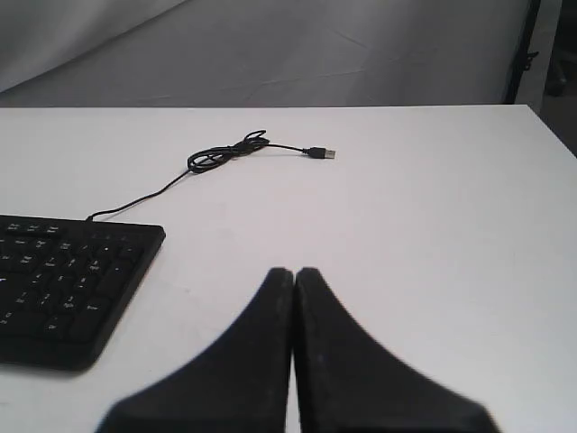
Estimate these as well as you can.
Question: Any idea how far the spot at (x=517, y=284) is from the keyboard at (x=73, y=290), in m? Not visible? Then just say "n/a".
Answer: 0.353 meters

Question: Can you tell me whether the spot at (x=548, y=197) or the spot at (x=423, y=102) is closer to the camera?
Answer: the spot at (x=548, y=197)

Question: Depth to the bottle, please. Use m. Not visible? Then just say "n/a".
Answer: n/a

